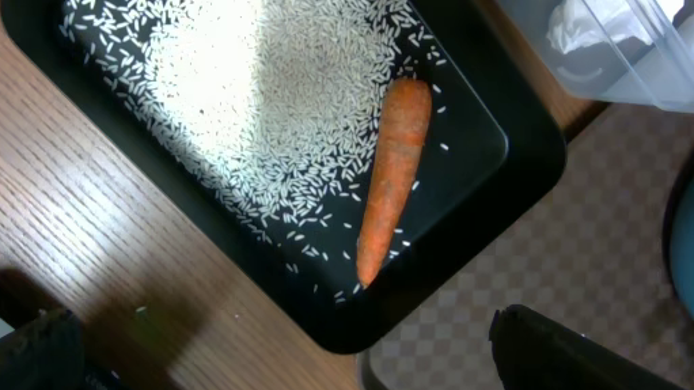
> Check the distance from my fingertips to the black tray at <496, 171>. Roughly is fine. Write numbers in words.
twenty-four centimetres
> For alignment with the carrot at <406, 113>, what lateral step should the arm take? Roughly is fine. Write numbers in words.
right by seven centimetres
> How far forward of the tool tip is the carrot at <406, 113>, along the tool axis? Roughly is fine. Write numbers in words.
seventeen centimetres
